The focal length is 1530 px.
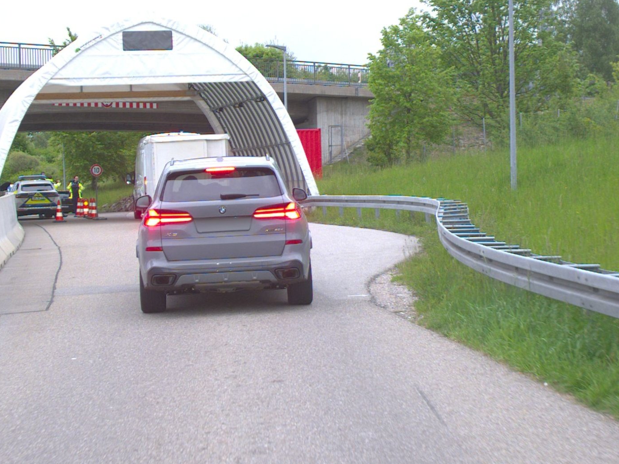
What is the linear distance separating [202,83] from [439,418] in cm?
4020

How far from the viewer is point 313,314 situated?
55.5ft

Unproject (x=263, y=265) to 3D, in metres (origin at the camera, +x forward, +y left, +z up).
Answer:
(16.38, 0.49, -0.35)

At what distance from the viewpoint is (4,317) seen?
18.4 metres

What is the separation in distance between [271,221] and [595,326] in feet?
17.1

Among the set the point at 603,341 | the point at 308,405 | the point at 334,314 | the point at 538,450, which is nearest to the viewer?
the point at 538,450

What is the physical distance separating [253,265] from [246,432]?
6898mm

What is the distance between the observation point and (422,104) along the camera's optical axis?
60361 mm

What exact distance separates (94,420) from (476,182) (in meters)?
29.4

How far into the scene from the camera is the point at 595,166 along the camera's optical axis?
101 ft

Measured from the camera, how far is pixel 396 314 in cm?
1666

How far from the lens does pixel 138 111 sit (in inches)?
2861

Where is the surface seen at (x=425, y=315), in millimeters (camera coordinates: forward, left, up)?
(16978, -1291, -916)

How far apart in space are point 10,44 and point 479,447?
5961cm

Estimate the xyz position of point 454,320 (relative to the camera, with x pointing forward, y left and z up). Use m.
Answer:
(15.25, -1.45, -0.87)

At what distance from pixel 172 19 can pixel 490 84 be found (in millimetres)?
21931

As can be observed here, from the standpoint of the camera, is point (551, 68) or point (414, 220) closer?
point (414, 220)

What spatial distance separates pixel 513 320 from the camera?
43.8ft

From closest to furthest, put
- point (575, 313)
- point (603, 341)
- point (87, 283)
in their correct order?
point (603, 341) → point (575, 313) → point (87, 283)

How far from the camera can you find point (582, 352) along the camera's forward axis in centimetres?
1124

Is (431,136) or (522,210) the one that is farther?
(431,136)

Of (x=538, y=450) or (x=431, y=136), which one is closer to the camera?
(x=538, y=450)

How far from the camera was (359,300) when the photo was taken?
18724mm
